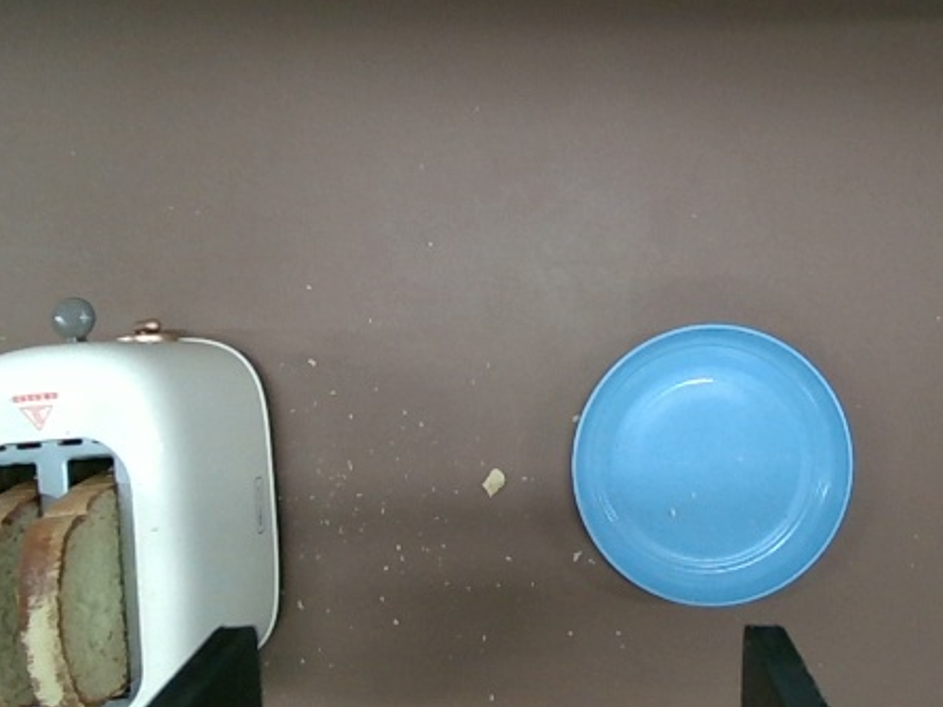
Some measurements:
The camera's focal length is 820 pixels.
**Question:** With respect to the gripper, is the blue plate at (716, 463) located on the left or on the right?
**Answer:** right

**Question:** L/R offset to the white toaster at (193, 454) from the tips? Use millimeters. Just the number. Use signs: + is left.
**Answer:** 194

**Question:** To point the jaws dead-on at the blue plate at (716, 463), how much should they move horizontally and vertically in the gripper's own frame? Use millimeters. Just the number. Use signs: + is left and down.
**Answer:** -125, 68

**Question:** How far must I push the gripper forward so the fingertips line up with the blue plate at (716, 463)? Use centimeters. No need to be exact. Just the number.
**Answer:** 42

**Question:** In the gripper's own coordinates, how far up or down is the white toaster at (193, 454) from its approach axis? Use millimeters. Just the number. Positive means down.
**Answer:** 31

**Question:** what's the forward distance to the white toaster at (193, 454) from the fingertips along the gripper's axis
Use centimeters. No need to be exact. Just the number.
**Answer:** 29

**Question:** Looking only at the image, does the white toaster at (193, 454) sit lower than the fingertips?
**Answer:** no

